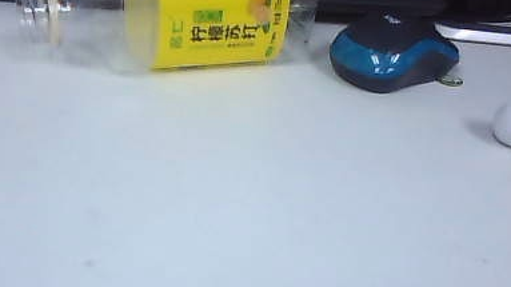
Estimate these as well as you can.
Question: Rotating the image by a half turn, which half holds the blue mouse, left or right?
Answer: left

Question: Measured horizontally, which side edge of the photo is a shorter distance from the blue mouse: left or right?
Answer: right

